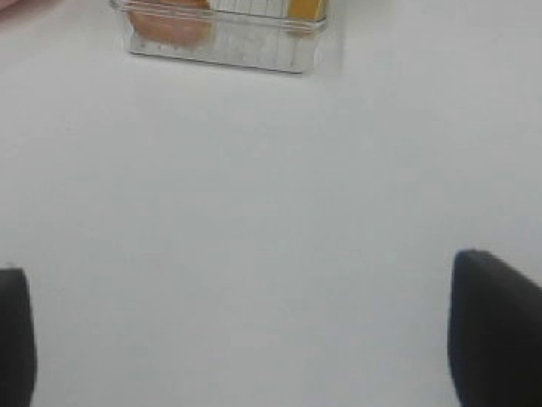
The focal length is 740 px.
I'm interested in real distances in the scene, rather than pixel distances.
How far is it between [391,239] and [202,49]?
0.16 meters

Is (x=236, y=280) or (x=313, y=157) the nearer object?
(x=236, y=280)

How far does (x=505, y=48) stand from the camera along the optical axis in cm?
48.6

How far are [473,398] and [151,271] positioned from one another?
27.8 centimetres

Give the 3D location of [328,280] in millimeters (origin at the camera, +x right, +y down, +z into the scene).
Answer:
(29, 39, 386)

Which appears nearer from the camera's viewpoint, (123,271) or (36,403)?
(36,403)

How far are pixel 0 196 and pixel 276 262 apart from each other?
15.3 cm

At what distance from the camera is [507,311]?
103 millimetres

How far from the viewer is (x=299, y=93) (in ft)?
1.49

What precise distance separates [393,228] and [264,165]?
7.9 centimetres

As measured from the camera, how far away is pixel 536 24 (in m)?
0.50

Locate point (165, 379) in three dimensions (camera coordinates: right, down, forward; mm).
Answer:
(-49, 81, 353)

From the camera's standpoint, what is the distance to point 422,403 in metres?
0.36

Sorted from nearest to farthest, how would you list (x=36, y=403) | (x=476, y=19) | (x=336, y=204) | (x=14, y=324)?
(x=14, y=324) → (x=36, y=403) → (x=336, y=204) → (x=476, y=19)

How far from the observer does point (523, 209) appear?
0.42 metres

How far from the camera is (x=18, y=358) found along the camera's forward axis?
11.2 centimetres

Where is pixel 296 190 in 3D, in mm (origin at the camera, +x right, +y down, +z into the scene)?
(14, -8, 414)

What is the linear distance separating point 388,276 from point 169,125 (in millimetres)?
151

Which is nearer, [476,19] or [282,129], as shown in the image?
[282,129]

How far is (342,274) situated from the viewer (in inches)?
15.28

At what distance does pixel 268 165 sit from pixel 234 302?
87 mm

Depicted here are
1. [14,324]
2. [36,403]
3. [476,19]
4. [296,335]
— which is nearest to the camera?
[14,324]

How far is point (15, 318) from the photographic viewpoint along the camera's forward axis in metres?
0.11
